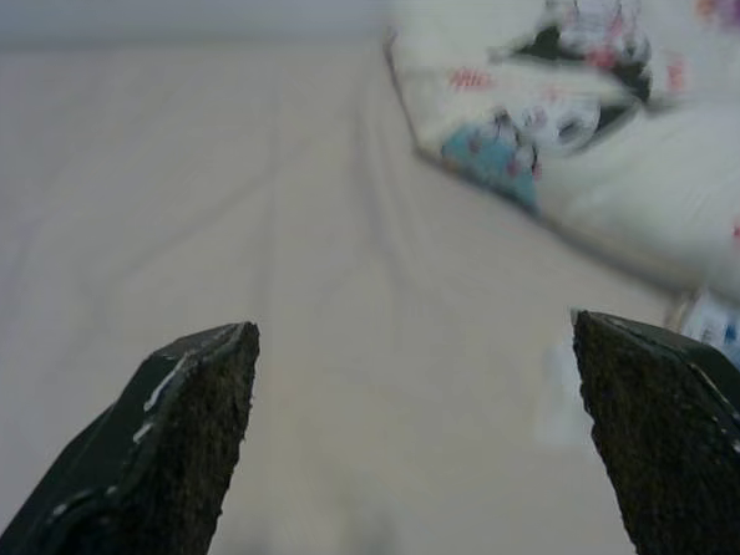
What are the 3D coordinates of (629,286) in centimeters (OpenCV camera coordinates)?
(24.3, 0.9, 47.5)

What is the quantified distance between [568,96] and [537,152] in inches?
6.56

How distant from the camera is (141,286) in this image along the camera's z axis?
49.1 cm

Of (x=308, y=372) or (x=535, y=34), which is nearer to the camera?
(x=308, y=372)

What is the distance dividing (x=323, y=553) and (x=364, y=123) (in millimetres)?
511

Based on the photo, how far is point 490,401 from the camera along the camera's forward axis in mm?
405

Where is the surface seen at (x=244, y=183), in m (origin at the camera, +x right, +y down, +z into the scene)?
(-0.146, -0.109, 0.593)

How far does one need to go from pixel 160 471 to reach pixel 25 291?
1.719 ft

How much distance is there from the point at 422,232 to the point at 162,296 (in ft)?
0.87

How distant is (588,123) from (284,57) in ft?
1.71

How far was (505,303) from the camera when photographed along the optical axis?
0.47 meters

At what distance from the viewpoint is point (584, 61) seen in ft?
2.22

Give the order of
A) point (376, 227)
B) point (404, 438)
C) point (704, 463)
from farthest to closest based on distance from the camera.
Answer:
point (376, 227) > point (404, 438) > point (704, 463)

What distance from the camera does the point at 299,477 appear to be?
0.37 meters

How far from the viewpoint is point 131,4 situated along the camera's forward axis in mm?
834

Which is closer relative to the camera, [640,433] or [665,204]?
[640,433]

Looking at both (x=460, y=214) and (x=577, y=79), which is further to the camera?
(x=577, y=79)

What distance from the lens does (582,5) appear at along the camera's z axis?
29.51 inches

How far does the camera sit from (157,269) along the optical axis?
1.657 feet

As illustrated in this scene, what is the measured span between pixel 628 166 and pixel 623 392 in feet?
1.43

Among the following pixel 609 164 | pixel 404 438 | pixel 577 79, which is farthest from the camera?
pixel 577 79

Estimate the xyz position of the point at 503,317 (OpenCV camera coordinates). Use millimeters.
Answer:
(120, 37, 457)

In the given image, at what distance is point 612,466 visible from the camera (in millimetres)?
89
